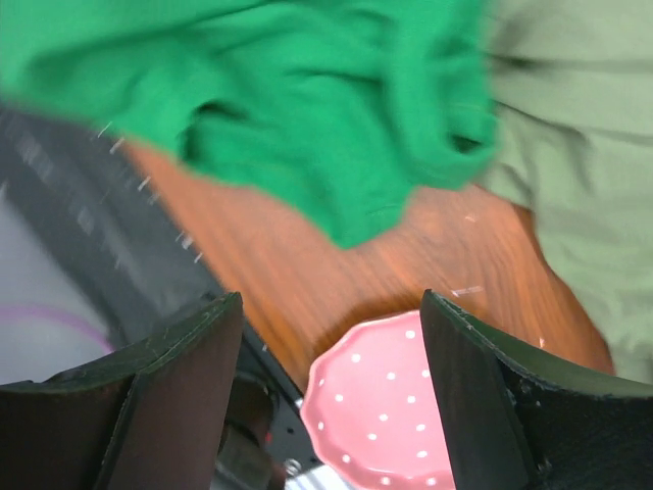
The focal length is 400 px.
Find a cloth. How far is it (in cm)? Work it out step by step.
Location: (334, 106)
Edges: (93, 123), (495, 123)
Span in the image = 495 − 93 = 402 px
Physical span ≈ 28.5 cm
Distance = focal length × physical span ÷ span in the image = 400 × 28.5 ÷ 402 = 28.4 cm
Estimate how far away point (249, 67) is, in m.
0.269
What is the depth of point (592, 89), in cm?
21.8
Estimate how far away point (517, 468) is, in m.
0.072
